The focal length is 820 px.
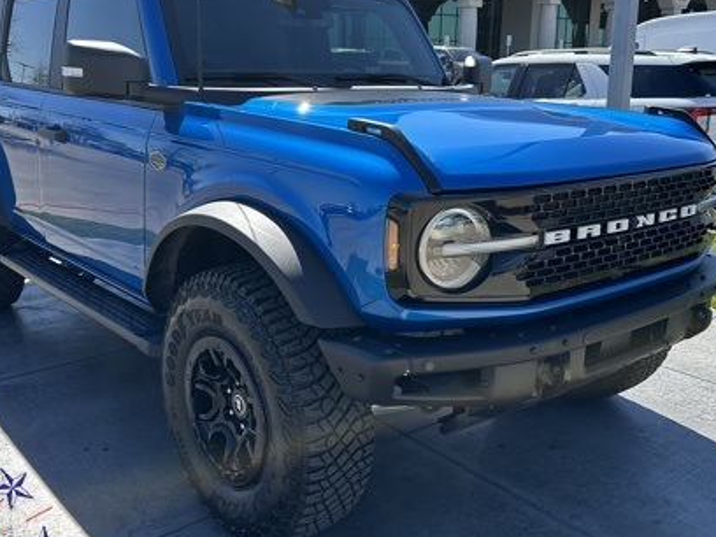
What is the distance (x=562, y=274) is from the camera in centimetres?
266

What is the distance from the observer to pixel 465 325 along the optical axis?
2517mm

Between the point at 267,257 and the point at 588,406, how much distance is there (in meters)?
2.32

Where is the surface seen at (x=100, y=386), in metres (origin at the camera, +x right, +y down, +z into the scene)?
(-1.36, 0.62, 4.31)

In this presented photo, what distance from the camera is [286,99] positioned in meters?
3.11

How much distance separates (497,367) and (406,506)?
107 cm

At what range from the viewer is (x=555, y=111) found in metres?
3.43

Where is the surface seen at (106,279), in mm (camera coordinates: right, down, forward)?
(-1212, 54, 3916)

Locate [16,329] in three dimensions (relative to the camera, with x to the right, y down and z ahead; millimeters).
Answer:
(-2171, 384, 5177)

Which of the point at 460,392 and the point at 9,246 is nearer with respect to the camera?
the point at 460,392

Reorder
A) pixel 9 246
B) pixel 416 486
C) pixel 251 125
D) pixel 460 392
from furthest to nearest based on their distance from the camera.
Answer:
pixel 9 246 → pixel 416 486 → pixel 251 125 → pixel 460 392

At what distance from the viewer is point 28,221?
15.0 ft

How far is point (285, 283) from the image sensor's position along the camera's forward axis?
2498 millimetres

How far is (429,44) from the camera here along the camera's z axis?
430cm

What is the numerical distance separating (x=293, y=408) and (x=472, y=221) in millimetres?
801

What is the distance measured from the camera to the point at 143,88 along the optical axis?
3.26 m

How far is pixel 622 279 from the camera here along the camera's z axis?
2925 millimetres

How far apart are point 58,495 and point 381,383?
1.66 metres

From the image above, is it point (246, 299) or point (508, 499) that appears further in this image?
point (508, 499)

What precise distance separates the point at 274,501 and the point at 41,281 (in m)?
2.18

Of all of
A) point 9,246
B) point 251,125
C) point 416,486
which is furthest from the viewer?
point 9,246

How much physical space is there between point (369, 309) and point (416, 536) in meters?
1.06
